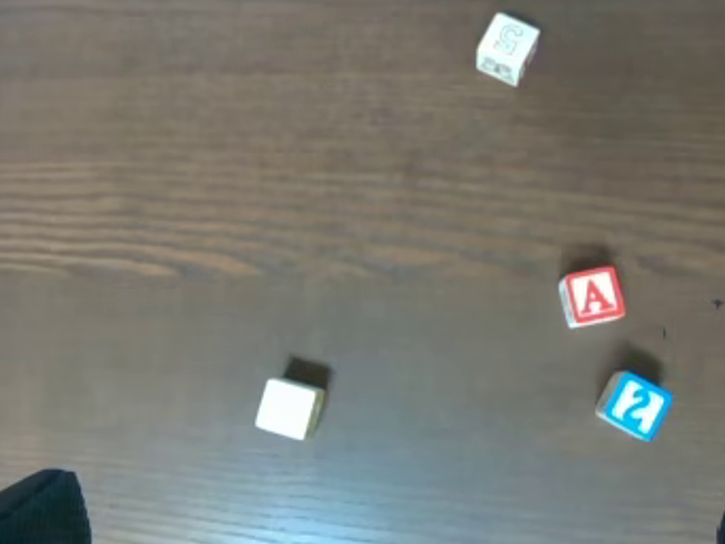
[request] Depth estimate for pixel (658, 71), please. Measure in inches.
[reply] The depth is 17.5 in.
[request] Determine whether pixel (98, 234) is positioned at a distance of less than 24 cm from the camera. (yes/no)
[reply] No.
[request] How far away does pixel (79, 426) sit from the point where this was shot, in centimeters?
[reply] Its depth is about 46.8 cm.
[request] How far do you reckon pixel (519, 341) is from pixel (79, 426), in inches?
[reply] ~11.6 in
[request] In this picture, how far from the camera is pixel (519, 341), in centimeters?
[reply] Pixel (519, 341) sits about 43.3 cm away.
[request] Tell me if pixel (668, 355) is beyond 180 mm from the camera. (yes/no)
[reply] Yes.
